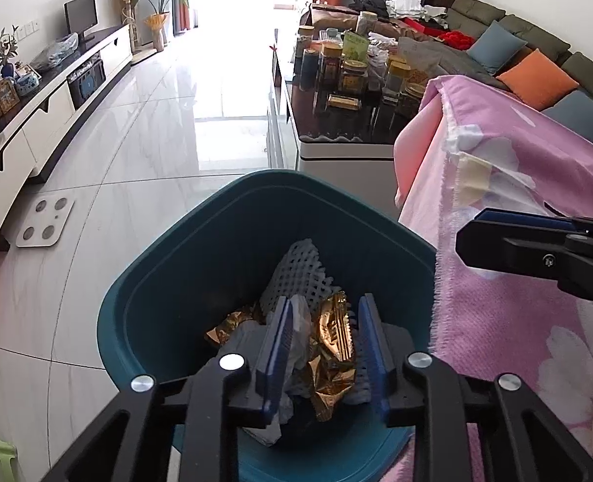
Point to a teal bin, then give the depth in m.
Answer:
(164, 284), 0.193 m

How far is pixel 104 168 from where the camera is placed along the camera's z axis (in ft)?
3.924

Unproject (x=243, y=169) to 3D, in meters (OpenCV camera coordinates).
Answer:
(-0.230, -0.305, 1.266)

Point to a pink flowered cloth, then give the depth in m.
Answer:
(516,314), 0.109 m

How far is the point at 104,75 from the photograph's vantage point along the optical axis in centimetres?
152.5

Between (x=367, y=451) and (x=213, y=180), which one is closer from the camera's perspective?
(x=367, y=451)

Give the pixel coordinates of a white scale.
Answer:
(45, 223)

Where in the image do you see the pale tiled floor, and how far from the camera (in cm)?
(135, 147), 131.4 cm

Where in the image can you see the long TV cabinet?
(51, 117)

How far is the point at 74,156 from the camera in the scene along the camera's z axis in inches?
49.01

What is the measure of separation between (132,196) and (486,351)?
1.279 meters

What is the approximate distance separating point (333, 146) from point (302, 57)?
1.861 ft

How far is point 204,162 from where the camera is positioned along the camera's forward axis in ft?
4.174

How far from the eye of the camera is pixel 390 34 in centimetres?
175.2

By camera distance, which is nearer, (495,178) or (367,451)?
(367,451)

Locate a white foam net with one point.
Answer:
(296,274)

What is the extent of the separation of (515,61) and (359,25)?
113.2cm

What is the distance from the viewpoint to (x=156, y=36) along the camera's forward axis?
2.136m

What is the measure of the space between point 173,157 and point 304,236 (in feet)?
4.041

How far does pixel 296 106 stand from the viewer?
85.8cm

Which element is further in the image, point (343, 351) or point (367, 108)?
point (367, 108)

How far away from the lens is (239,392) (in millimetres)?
71

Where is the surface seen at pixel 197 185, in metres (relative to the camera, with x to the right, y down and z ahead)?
(-0.407, -0.222, 1.178)
